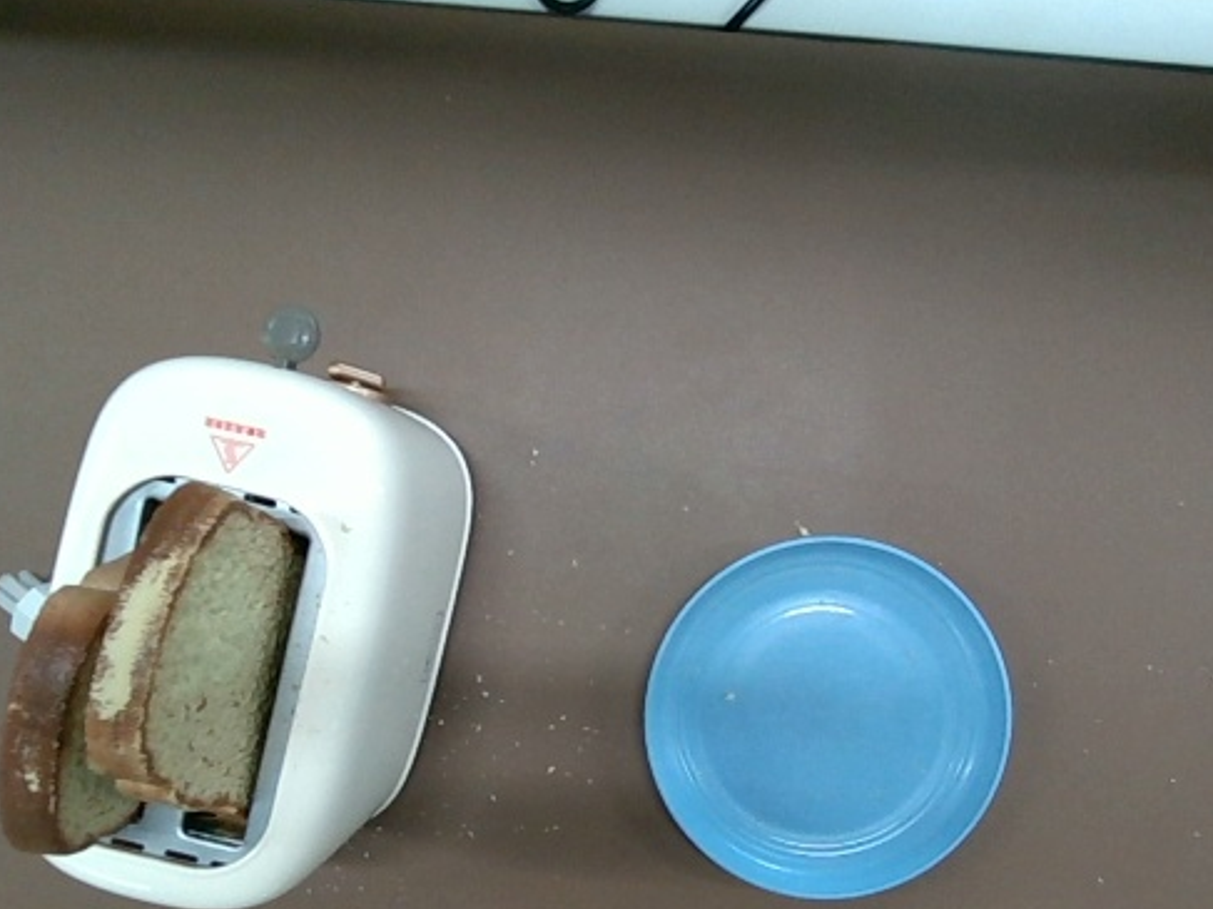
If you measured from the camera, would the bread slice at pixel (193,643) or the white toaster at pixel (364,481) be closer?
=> the bread slice
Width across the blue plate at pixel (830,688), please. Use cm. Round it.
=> 20 centimeters
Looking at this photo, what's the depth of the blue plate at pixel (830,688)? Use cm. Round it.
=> 54 centimeters
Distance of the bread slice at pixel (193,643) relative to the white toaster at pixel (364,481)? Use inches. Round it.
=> 4 inches
